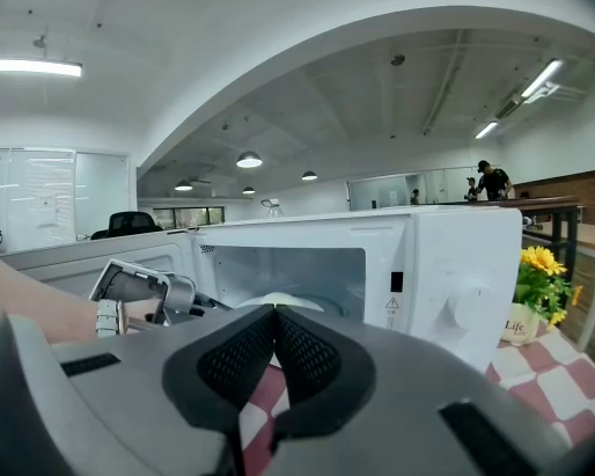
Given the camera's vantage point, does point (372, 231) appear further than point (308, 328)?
Yes

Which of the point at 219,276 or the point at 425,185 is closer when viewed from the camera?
the point at 219,276

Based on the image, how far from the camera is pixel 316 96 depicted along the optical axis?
2.606 m

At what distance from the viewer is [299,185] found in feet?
17.879

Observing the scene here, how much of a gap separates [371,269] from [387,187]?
18.238ft

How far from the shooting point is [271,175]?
5568mm

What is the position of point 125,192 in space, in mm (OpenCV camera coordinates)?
(-3032, -757, 2202)

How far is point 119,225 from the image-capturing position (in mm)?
817

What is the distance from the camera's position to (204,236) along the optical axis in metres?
0.286

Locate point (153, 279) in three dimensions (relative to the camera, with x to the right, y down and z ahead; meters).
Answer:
(-0.150, 0.047, 0.149)

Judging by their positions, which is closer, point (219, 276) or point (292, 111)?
point (219, 276)

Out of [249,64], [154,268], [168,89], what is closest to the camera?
[154,268]

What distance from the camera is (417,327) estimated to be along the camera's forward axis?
0.448 ft

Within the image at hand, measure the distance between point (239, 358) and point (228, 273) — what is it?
1.145ft

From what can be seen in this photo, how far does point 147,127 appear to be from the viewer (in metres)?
1.898

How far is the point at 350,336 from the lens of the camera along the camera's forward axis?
75 millimetres

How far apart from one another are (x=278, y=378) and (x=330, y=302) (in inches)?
8.02

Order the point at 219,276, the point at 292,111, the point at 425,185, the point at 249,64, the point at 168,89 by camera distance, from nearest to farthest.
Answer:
the point at 219,276
the point at 249,64
the point at 168,89
the point at 292,111
the point at 425,185

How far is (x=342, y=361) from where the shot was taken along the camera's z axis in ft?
0.194

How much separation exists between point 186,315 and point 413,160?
222.97 inches

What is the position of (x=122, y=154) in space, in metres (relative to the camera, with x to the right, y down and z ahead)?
(-2.995, -1.400, 1.955)

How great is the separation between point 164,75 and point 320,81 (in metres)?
2.275

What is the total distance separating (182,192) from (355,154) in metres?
5.625
